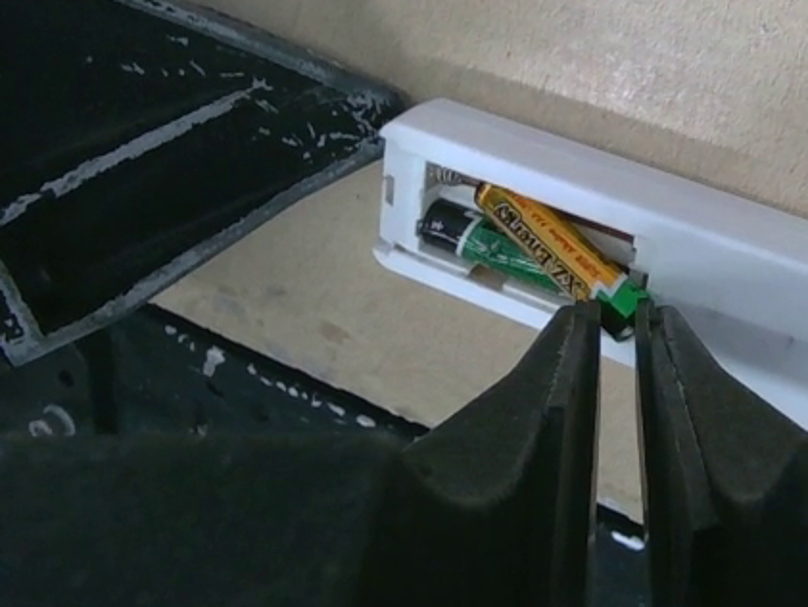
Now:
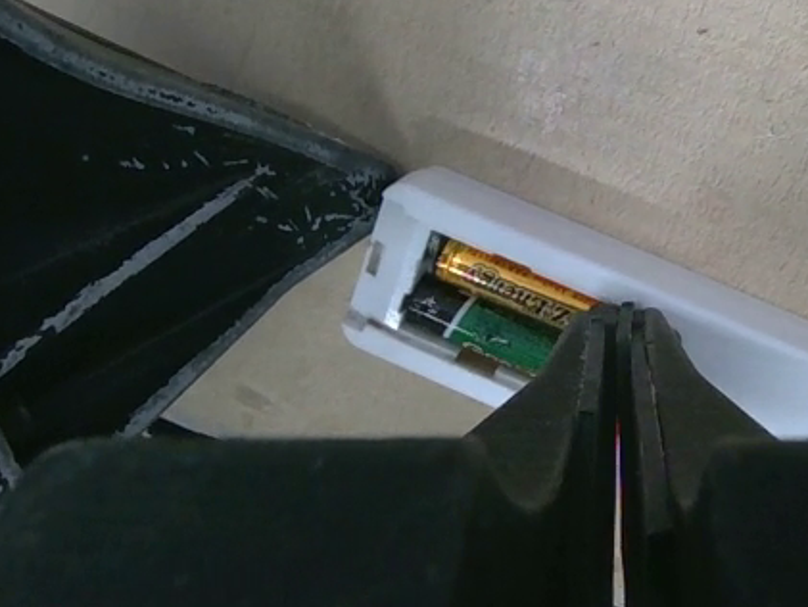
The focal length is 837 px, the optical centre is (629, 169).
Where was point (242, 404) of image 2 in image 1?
[326, 338]
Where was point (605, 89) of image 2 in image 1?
[604, 4]
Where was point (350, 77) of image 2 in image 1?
[384, 19]
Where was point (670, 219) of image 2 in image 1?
[679, 129]
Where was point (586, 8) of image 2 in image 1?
out of view
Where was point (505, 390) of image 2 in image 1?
[527, 299]
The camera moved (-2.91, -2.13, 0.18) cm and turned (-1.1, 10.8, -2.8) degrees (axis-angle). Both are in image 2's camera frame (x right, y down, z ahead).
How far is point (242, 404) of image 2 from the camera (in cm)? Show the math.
In image 1: (326, 338)
Lens distortion: small
Corrected for the turn = (326, 338) rotated by (1.1, -10.8, 2.8) degrees = (125, 316)
Shift in x = 125 - 242 = -117 px
Pixels from centre = 125 - 629 = -504 px
Depth = (focal length * move right - pixels from centre * move ahead) / shift = (837 * (-2.91) - (-504) * 0.18) / (-117) = (-2435.67 - (-90.72)) / (-117) = -2344.95 / (-117) = 20.0 cm
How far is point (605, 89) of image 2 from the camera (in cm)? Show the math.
In image 1: (604, 4)
Lens distortion: small
Corrected for the turn = (604, 4) rotated by (1.1, -10.8, 2.8) degrees = (452, -22)
Shift in x = 452 - 605 = -153 px
Pixels from centre = 452 - 629 = -177 px
Depth = (focal length * move right - pixels from centre * move ahead) / shift = (837 * (-2.91) - (-177) * 0.18) / (-153) = (-2435.67 - (-31.86)) / (-153) = -2403.81 / (-153) = 15.7 cm
